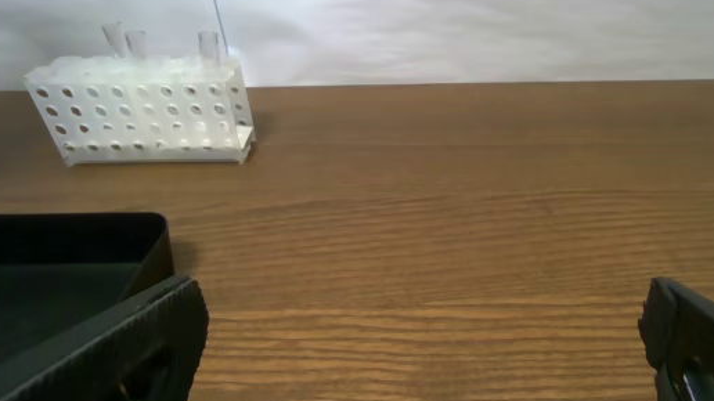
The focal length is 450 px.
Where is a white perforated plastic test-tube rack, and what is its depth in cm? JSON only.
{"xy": [155, 108], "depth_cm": 42.9}
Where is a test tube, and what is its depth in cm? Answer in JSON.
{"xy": [112, 28], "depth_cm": 55.5}
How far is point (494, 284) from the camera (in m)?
0.327
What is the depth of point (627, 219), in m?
0.387
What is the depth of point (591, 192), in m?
0.420
